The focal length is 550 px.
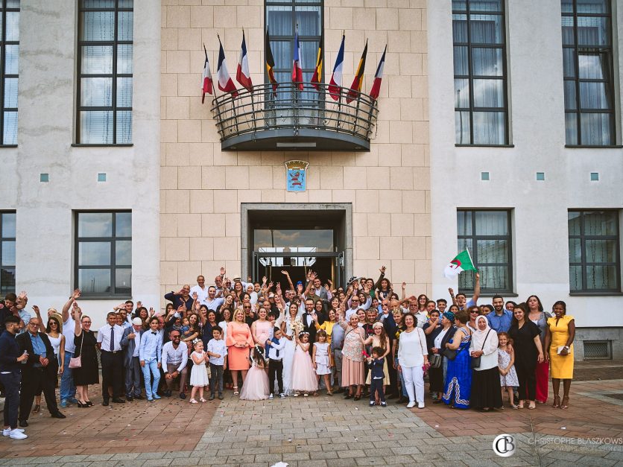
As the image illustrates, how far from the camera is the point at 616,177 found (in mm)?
16410

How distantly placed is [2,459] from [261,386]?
15.9 feet

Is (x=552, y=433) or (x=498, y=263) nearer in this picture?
(x=552, y=433)

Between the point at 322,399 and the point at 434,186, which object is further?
the point at 434,186

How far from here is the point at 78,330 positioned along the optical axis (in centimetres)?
1019

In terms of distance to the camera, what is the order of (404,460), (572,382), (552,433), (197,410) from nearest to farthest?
(552,433), (404,460), (197,410), (572,382)

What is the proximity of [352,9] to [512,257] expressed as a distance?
8637 millimetres

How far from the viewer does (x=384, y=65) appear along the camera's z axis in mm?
15940

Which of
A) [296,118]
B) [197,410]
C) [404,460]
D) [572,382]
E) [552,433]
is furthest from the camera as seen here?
[296,118]

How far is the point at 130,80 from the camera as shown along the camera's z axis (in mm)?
15860

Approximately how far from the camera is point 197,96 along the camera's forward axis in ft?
51.0

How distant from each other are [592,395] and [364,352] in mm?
4481

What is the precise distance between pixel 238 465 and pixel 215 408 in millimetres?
3480

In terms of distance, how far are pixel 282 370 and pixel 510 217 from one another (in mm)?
8907

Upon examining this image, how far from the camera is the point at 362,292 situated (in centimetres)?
1253

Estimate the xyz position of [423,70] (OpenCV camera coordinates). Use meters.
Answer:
(3.27, -4.77, 16.06)

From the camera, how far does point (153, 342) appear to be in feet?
35.6

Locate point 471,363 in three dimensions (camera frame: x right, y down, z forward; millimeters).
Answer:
(2749, 2233, 9485)

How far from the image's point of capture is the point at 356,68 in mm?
15878

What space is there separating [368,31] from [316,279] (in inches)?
297

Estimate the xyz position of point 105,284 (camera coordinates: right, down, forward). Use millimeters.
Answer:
(-5894, 1471, 15469)

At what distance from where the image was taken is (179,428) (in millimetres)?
8330

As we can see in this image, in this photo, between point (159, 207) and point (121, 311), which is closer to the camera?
point (121, 311)
